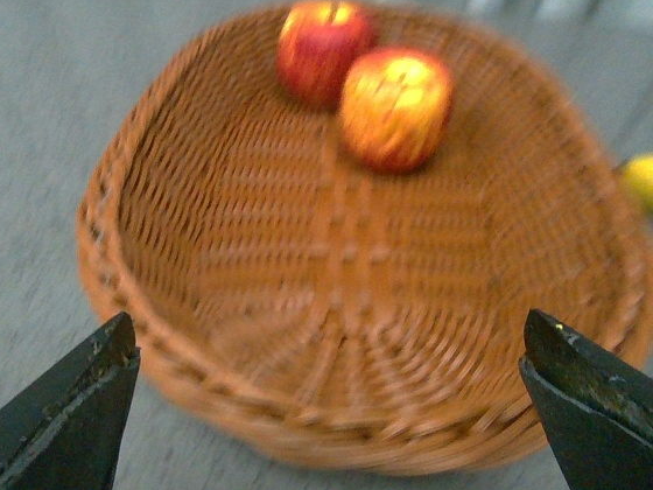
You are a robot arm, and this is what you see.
Question: Give the sideways, vertical and forward/back distances from the fingertips to the apple seen at [324, 34].
1) right: 0.022 m, up: 0.022 m, forward: 0.250 m
2) left: 0.022 m, up: 0.022 m, forward: 0.250 m
3) right: 0.022 m, down: 0.022 m, forward: 0.250 m
4) left: 0.022 m, down: 0.022 m, forward: 0.250 m
Answer: 1) right: 0.022 m, up: 0.022 m, forward: 0.250 m

Question: Is the tool tip closer to the banana or the brown wicker basket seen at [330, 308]?
1) the banana
2) the brown wicker basket
Answer: 2) the brown wicker basket

